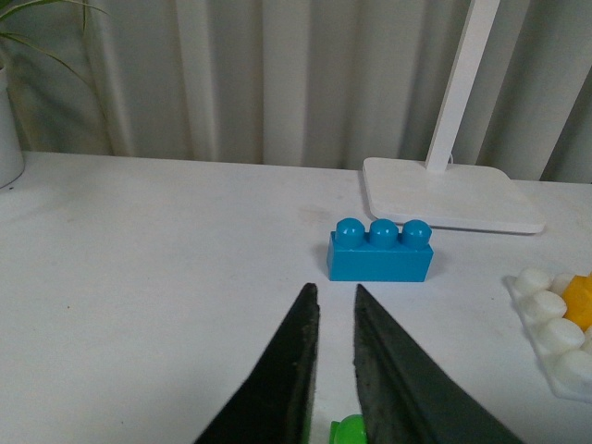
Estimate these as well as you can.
<question>What's the left-right separation from the fingertips to the blue brick?
(1) 3 inches right (2) 3 inches left</question>
<answer>(1)</answer>
<question>In the gripper frame, how far must I translate up or down so I'm aligned with the yellow block?
(1) 6 inches down (2) 6 inches up</question>
<answer>(1)</answer>
<question>What's the sideways correction so the jaws line up with the yellow block?
(1) 9 inches right (2) 9 inches left</question>
<answer>(1)</answer>
<question>Please tell me the depth of the yellow block as seen from the camera.
(1) 8 inches (2) 19 inches (3) 5 inches (4) 12 inches</question>
<answer>(4)</answer>
<question>Distance of the blue brick from the lens?
(1) 4 inches (2) 8 inches (3) 14 inches (4) 24 inches</question>
<answer>(3)</answer>
